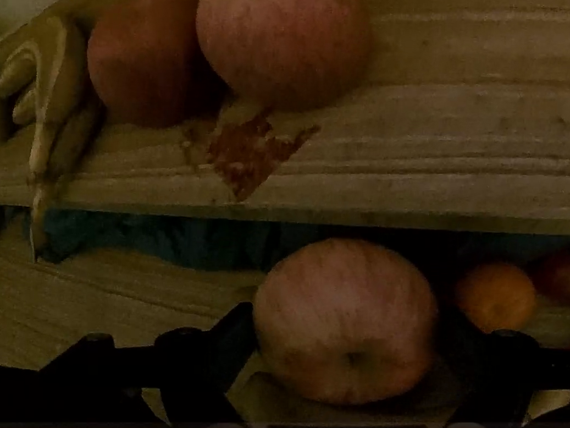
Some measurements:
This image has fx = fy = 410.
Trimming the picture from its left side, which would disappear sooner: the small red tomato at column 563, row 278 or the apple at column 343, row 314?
the apple
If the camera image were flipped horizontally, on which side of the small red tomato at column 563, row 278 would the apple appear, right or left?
right
